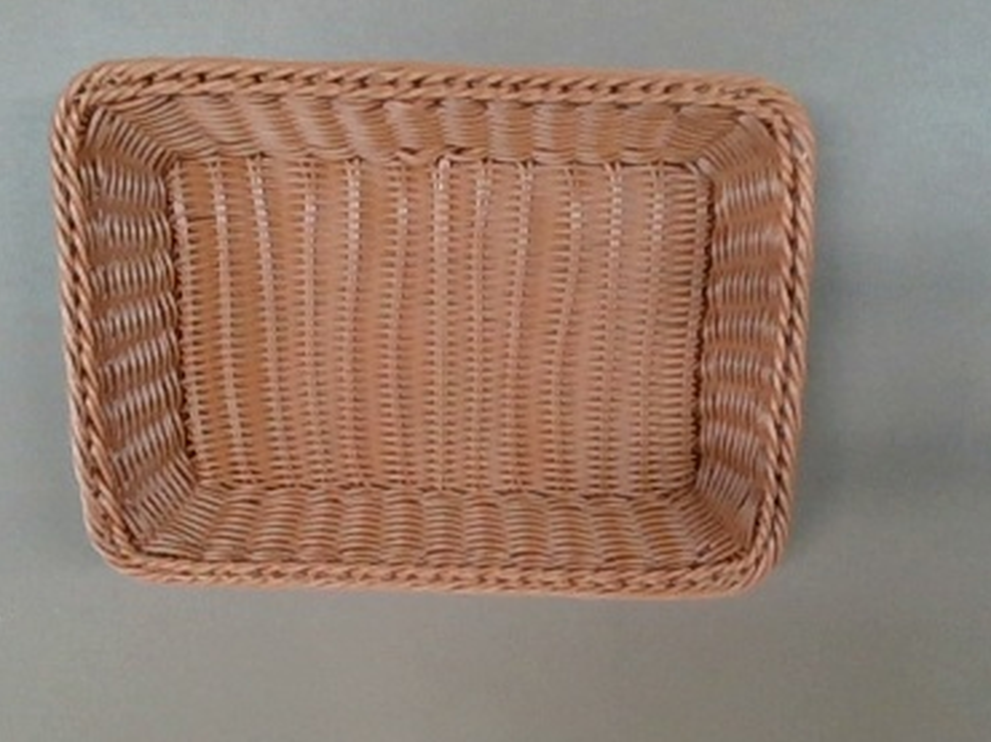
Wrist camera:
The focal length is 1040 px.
How wide should I open the fingers to get around the brown basket?
Options: 80.7 centimeters | 44.1 centimeters | 13.2 centimeters | 24.1 centimeters
24.1 centimeters

How far into the scene is the brown basket, counting from the camera?
Options: 53.9 centimeters | 187.7 centimeters | 100.5 centimeters
53.9 centimeters

The brown basket, length end to end?
Options: 8.7 centimeters | 17.3 centimeters | 34.2 centimeters
34.2 centimeters

